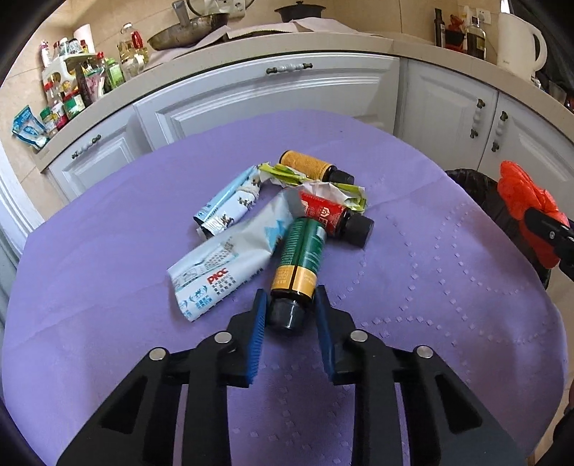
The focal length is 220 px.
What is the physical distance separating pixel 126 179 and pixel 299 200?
312 millimetres

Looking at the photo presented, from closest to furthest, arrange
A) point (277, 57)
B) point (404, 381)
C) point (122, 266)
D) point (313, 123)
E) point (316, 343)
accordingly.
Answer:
point (404, 381) < point (316, 343) < point (122, 266) < point (313, 123) < point (277, 57)

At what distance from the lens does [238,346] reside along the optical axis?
0.07 meters

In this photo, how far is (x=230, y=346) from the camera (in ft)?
0.24

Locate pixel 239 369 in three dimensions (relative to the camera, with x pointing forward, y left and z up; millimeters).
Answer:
(65, 17, -44)

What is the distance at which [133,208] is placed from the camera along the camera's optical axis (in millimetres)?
216

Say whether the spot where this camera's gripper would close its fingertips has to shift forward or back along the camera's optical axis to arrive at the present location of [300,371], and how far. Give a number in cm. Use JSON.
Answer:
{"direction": "back", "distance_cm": 3.2}

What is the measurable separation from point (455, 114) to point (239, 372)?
728 millimetres

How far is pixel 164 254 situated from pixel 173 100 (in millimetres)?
448

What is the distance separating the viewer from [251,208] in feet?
0.60

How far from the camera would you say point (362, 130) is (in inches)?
10.71

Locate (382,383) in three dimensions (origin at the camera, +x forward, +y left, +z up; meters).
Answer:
(0.052, -0.028, -0.043)

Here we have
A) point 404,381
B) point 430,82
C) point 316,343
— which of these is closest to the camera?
point 404,381

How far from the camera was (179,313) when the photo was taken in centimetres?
12.7

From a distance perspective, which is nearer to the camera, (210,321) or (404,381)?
(404,381)

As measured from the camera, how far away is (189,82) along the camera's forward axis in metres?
0.38

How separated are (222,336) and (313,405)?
59 millimetres

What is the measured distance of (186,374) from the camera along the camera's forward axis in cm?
6.1

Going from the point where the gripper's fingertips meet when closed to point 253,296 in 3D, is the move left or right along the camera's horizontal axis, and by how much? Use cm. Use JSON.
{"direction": "left", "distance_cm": 2.2}

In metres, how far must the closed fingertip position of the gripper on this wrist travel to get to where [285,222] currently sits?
0.05

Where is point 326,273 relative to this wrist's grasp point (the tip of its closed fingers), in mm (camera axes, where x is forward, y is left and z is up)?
(5, -23, 14)

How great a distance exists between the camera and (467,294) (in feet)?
0.35

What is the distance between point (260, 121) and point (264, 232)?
10.69 inches

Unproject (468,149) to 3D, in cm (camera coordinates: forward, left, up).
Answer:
(43.1, -50.9, 26.1)

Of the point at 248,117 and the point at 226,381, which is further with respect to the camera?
the point at 248,117

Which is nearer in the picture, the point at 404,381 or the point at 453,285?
the point at 404,381

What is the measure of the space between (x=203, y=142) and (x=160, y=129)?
10.25 inches
